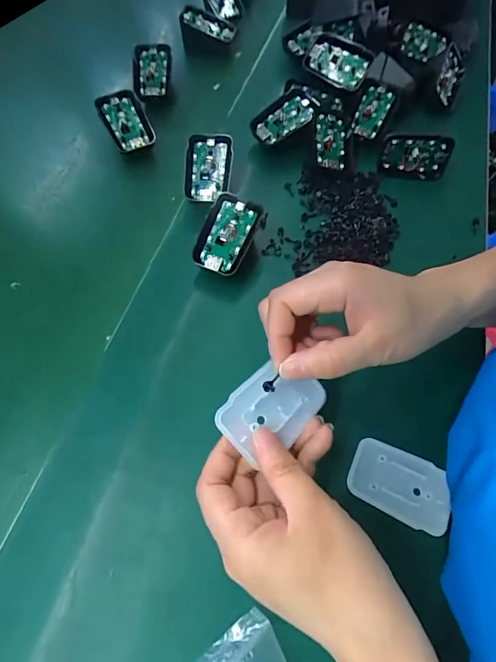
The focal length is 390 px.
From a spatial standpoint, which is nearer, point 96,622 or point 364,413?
point 96,622

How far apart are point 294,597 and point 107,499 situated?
5.89 inches

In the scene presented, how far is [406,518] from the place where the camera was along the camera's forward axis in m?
0.26

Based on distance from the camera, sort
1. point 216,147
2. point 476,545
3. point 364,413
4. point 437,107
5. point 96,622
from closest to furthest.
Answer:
point 476,545, point 96,622, point 364,413, point 216,147, point 437,107

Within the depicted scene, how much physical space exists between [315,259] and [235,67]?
0.36 m

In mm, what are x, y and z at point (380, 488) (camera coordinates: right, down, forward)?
(92, 109, 270)

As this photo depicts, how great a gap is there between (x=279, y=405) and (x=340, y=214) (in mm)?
225

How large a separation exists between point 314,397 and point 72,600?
19.1 cm

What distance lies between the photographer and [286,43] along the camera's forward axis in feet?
1.57

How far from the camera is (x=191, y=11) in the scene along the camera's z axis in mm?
501

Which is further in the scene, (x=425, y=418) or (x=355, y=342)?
(x=425, y=418)

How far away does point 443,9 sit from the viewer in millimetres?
538

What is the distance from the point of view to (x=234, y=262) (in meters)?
0.33

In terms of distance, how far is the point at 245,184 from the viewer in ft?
1.30

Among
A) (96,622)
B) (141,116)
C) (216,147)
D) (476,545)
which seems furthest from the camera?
(141,116)

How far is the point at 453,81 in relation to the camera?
0.47 metres

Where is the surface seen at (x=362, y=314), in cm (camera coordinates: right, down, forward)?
(6.3, -0.9, 21.3)

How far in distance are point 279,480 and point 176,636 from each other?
0.13 meters

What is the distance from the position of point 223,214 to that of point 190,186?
0.05 meters

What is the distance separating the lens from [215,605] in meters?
0.24

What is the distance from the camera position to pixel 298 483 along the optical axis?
0.645ft

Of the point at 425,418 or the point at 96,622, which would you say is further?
the point at 425,418

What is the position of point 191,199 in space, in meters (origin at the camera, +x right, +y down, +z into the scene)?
(-0.052, -0.123, 0.367)
